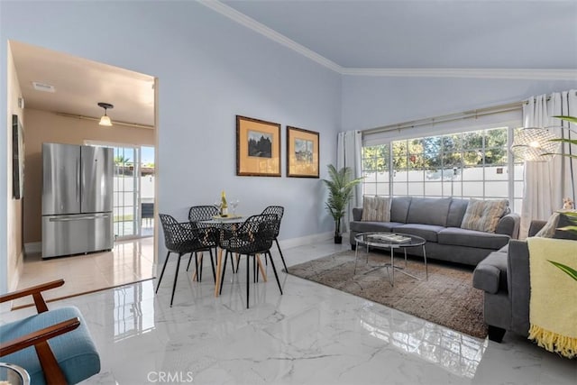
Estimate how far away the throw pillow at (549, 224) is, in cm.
231.2
